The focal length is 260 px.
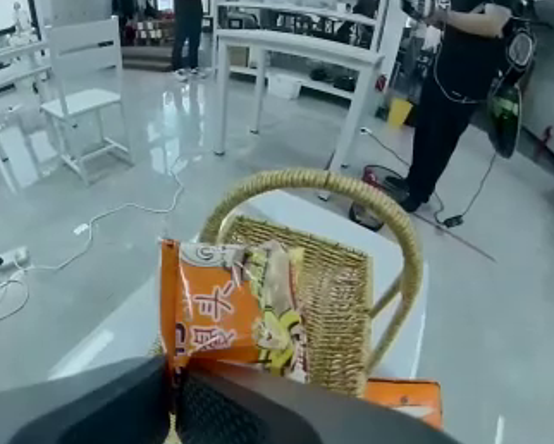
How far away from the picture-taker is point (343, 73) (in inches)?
127.06

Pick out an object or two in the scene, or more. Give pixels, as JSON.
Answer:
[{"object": "orange snack packet", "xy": [236, 307]}]

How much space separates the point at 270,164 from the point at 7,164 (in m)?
1.932

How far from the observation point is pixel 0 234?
783mm

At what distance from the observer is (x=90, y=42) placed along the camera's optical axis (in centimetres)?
84.0

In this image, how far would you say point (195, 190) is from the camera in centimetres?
134.7

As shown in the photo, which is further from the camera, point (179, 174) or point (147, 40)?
point (147, 40)

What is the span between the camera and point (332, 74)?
3.219 meters

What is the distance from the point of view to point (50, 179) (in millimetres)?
1158

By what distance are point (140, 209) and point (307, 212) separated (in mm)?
873

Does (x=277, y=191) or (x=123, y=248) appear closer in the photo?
(x=277, y=191)

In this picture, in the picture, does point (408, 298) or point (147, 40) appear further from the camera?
point (147, 40)

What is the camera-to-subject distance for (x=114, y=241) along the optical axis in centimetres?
96.4

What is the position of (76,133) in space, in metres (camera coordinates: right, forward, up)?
(-1.570, 1.628, 0.778)

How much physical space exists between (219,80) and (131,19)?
524.0 cm

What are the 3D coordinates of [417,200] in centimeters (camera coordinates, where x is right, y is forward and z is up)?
(84.7, 160.7, 12.9)

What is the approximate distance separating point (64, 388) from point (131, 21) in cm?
665.4

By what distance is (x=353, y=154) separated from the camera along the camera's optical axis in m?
2.082
